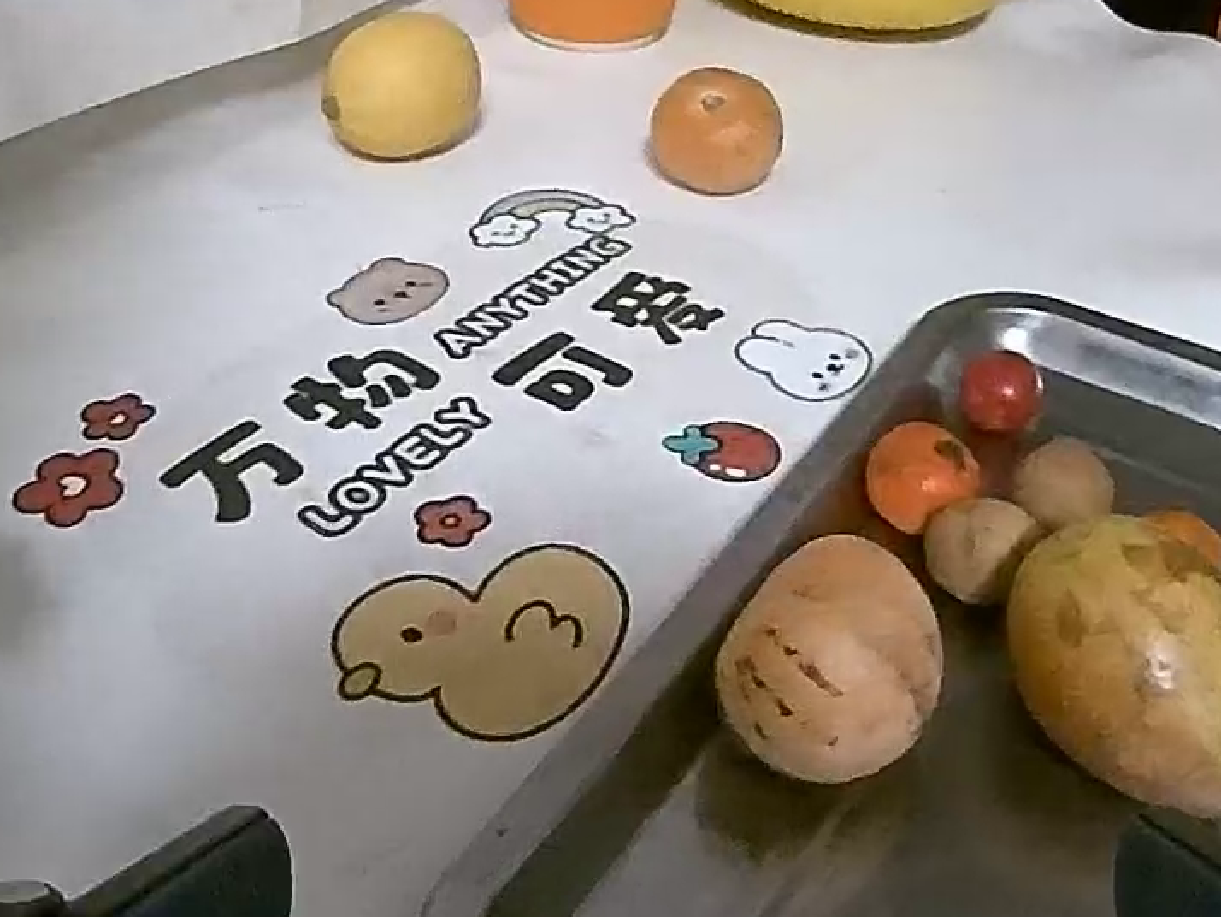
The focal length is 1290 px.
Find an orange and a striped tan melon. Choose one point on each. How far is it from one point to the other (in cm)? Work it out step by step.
Orange: pixel (712, 125), depth ≈ 44.0 cm
Striped tan melon: pixel (828, 657), depth ≈ 24.1 cm
Difference in the image plane ≈ 16.5 cm
Depth difference = 44.0 - 24.1 = 19.9 cm
Distance = sqrt(difference in the image plane^2 + depth difference^2) = sqrt(16.5^2 + 19.9^2) = 25.9 cm
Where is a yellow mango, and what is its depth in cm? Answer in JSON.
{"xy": [1141, 664], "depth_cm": 24.4}
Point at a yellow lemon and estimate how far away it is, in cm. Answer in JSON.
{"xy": [399, 82], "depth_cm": 43.5}
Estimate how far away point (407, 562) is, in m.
0.308
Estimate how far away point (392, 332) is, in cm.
38.1
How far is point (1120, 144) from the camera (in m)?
0.539
